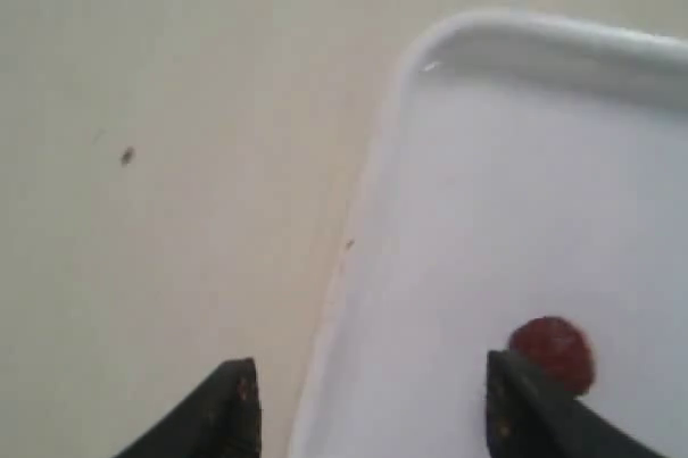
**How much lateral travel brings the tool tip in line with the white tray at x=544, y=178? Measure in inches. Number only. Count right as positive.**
2.4

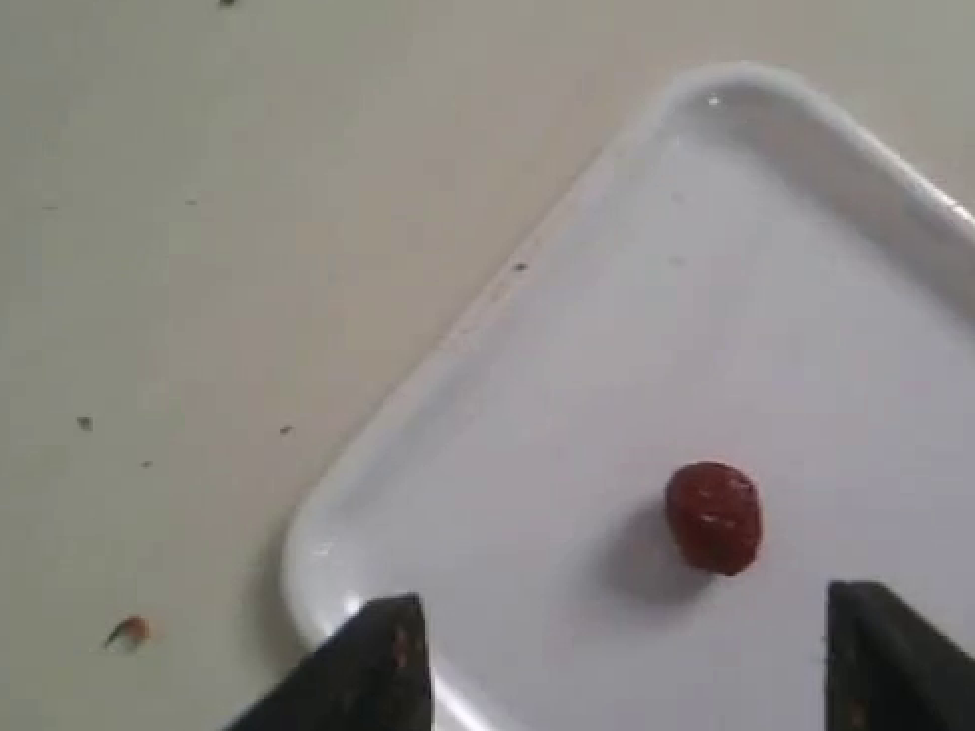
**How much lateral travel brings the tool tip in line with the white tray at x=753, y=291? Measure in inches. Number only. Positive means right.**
1.4

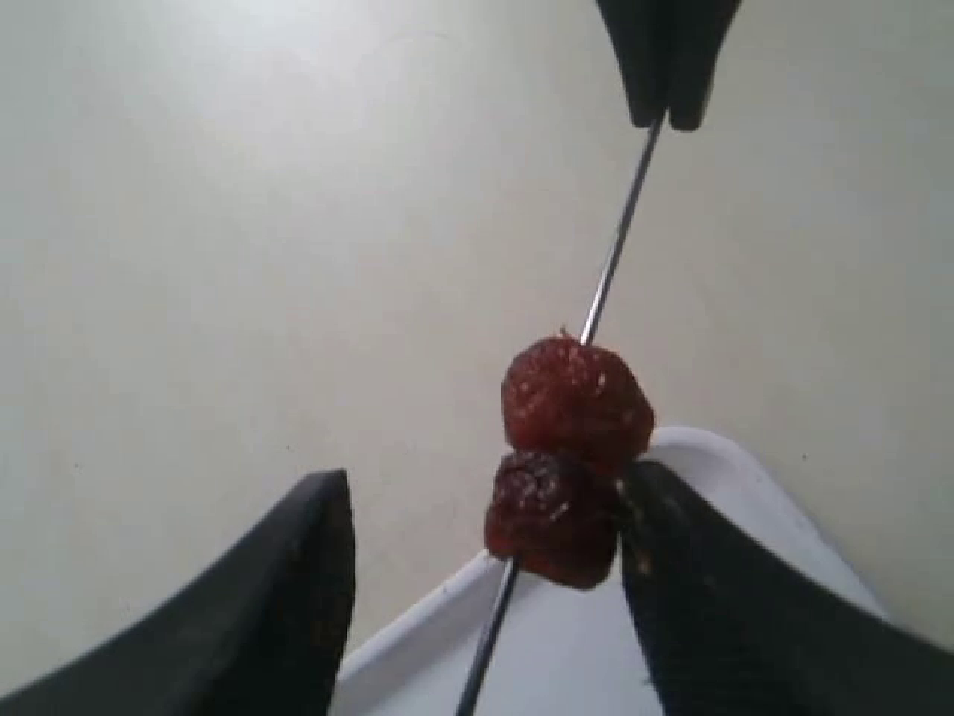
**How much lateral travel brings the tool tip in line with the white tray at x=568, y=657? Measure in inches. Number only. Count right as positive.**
1.2

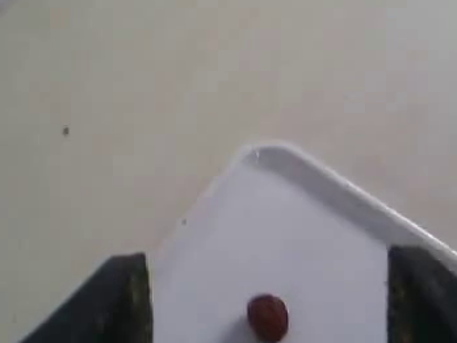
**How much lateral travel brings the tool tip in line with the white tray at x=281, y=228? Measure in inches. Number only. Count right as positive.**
0.5

